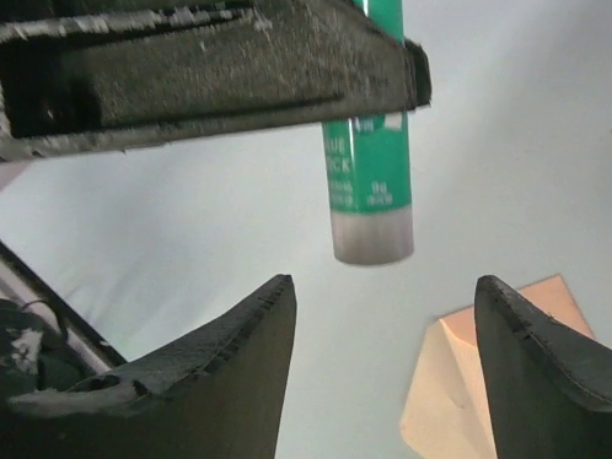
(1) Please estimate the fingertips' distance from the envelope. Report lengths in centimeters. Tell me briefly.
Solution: Measured at the fingertips, my distance to the envelope is 30.6 cm.
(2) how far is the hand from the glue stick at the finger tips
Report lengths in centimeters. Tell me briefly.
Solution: The Euclidean distance from the gripper fingertips to the glue stick is 3.8 cm.
